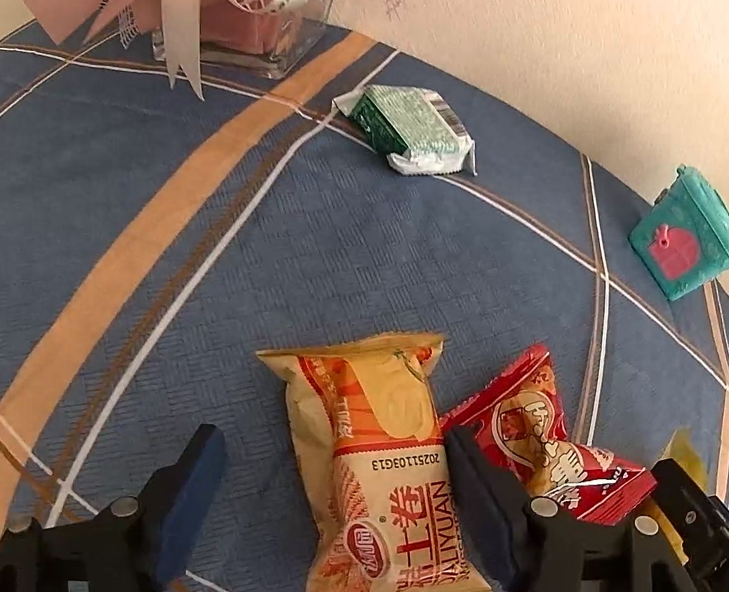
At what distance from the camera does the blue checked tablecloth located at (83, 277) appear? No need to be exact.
Approx. 0.13 m.
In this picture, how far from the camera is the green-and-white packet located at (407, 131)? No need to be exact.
Approx. 0.19 m.
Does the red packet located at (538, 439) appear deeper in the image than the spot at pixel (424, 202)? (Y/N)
N.
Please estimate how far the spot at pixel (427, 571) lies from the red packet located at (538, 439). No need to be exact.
Approx. 0.06 m.
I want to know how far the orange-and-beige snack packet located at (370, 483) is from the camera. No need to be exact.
Approx. 0.09 m.
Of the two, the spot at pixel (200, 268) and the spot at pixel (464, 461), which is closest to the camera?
The spot at pixel (464, 461).
